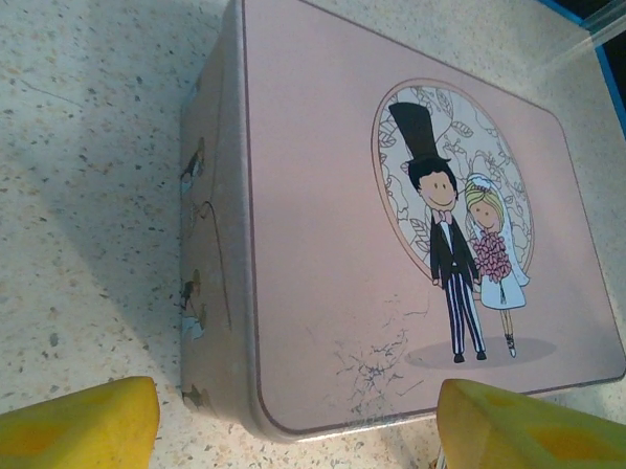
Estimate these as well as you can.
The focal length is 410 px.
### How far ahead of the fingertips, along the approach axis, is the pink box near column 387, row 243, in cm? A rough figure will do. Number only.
8

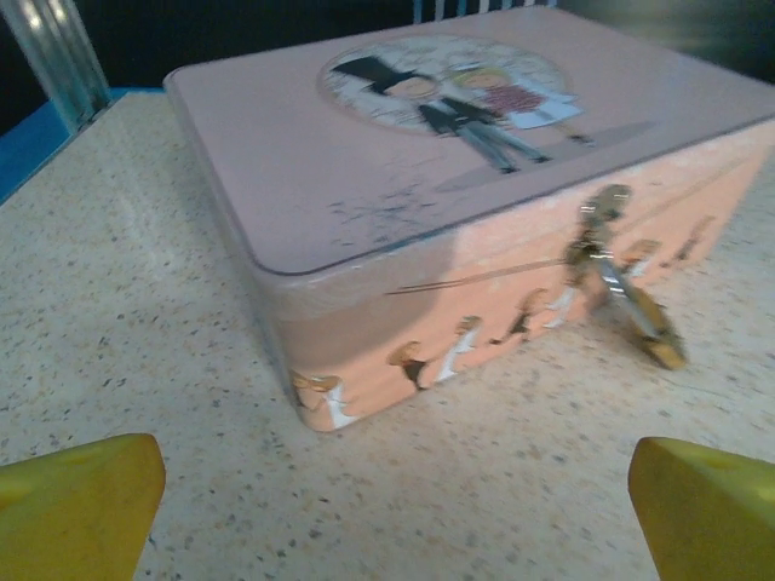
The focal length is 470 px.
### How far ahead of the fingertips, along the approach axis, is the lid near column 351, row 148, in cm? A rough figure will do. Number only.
11

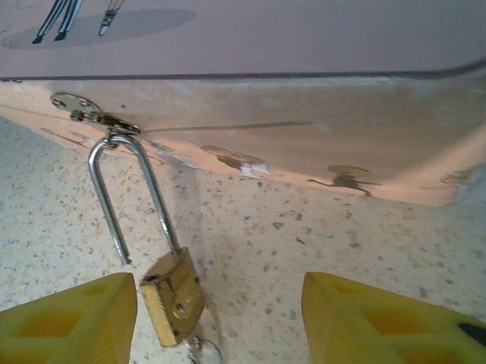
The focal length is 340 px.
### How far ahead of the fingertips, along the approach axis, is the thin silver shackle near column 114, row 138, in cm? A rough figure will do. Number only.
5

